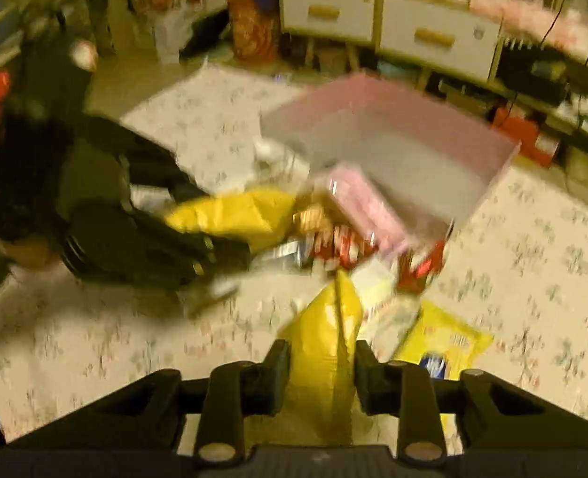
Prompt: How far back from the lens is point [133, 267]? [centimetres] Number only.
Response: 16.6

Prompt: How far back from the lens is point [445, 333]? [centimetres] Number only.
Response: 23.6

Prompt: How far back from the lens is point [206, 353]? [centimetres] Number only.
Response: 26.1

